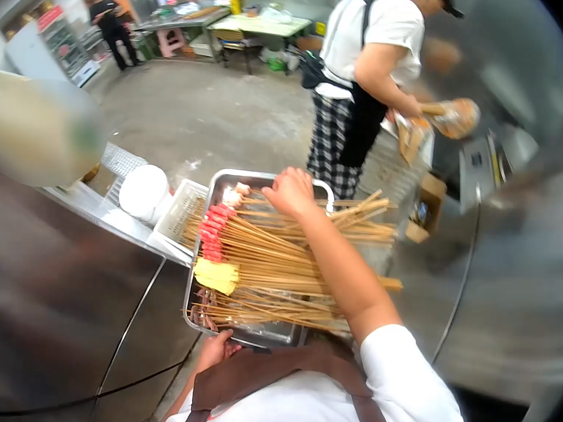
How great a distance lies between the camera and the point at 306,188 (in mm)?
441

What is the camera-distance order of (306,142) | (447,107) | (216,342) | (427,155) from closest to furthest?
1. (216,342)
2. (447,107)
3. (427,155)
4. (306,142)

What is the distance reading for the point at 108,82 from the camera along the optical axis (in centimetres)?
208.5

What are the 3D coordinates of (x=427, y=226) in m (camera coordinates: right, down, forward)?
(0.974, 0.095, 1.291)

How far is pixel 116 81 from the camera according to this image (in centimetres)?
206.0

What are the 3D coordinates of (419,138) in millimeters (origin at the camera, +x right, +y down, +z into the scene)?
(730, -383, 1004)

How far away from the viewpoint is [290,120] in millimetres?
1783

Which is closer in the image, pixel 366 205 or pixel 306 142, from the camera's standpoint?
pixel 366 205

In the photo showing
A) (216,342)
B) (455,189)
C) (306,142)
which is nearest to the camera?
(216,342)

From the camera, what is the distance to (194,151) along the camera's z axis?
1.732 metres

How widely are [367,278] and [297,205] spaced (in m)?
0.176

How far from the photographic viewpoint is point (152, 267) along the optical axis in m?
0.511

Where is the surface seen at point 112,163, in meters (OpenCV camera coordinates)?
(-1.589, -0.470, 1.703)

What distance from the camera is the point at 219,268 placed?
44.7cm

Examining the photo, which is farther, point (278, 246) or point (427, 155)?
point (427, 155)

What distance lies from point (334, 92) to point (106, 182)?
2.001 meters

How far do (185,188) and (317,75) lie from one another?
38.51 inches

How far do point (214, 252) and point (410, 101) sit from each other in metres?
0.742

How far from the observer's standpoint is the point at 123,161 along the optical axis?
5.644ft

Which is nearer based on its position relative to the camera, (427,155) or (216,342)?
(216,342)

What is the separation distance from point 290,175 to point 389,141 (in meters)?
0.980

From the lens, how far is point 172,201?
1235 millimetres

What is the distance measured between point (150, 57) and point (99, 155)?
182.4cm
